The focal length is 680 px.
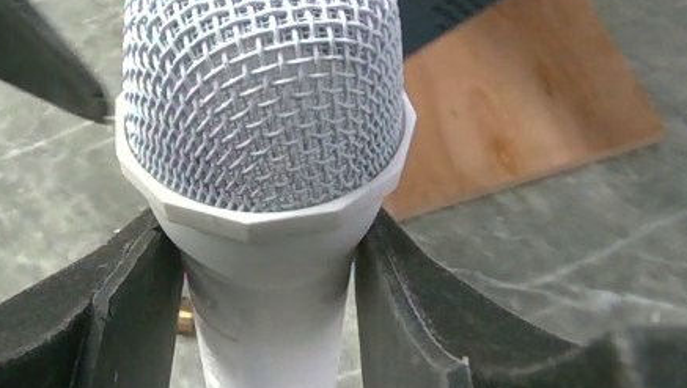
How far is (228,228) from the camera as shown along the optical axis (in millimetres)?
101

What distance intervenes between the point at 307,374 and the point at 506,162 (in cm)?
38.1

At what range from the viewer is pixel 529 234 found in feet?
1.61

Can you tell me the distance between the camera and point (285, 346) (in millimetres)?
136

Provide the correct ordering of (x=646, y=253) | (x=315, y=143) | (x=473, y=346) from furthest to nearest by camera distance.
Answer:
(x=646, y=253)
(x=315, y=143)
(x=473, y=346)

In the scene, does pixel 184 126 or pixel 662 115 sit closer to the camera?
pixel 184 126

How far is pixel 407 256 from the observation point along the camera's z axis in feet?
0.35

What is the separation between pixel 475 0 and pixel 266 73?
166mm

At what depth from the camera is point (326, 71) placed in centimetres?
9.0

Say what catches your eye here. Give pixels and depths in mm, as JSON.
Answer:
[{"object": "white mic", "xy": [263, 68], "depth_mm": 87}]

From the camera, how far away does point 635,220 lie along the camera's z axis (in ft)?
1.57

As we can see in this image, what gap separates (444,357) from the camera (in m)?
0.07

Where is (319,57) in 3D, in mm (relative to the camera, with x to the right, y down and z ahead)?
(-3, -18, 88)

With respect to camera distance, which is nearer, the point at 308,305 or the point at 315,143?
the point at 315,143

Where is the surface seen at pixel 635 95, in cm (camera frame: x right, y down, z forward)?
(21.1, -7.2, 50.3)

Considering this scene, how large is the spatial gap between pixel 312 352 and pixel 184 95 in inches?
2.77

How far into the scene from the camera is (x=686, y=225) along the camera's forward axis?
0.47 m

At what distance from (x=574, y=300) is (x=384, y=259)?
39.2 centimetres
